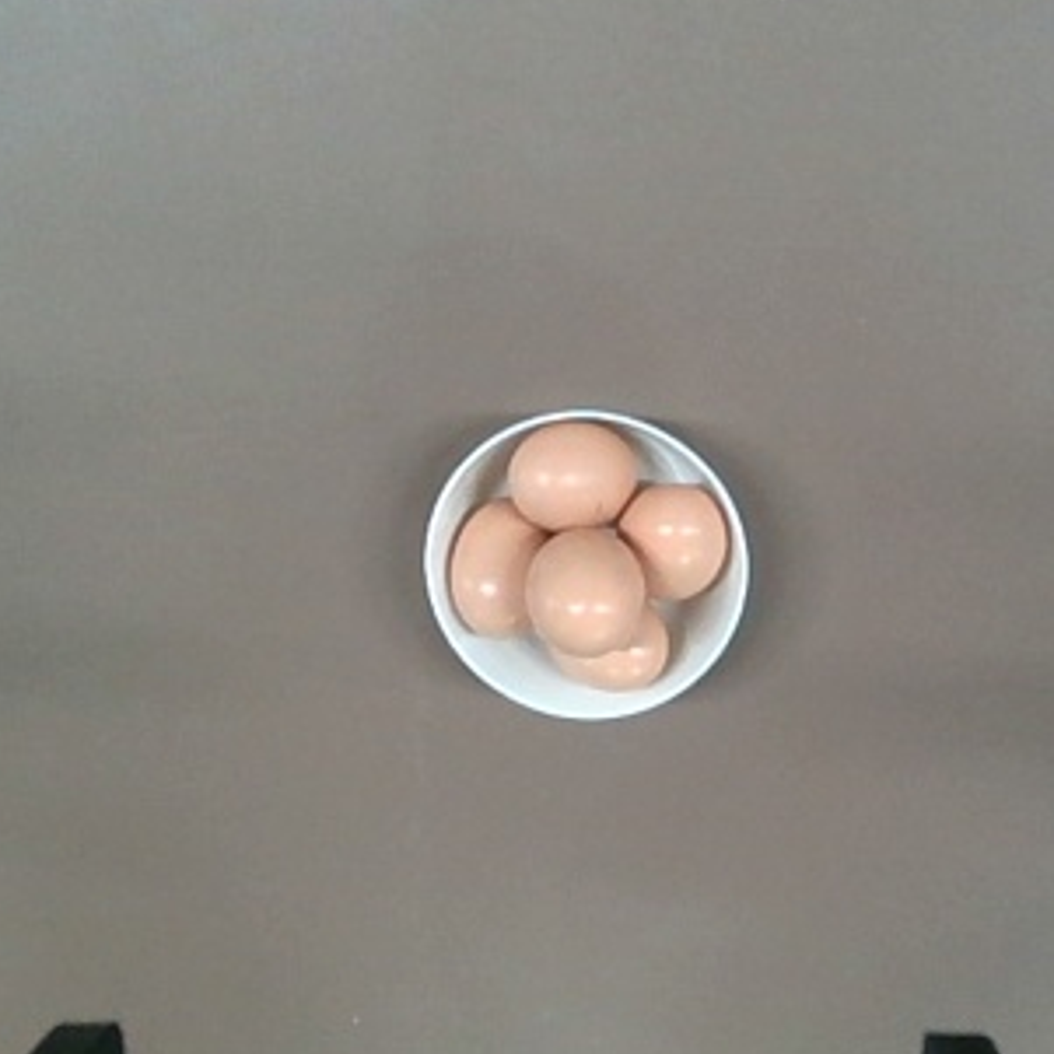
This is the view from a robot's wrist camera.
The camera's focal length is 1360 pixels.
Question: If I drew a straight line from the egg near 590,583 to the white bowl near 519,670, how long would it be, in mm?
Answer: 62

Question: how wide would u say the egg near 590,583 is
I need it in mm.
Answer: 42

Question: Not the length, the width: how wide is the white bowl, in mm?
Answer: 119

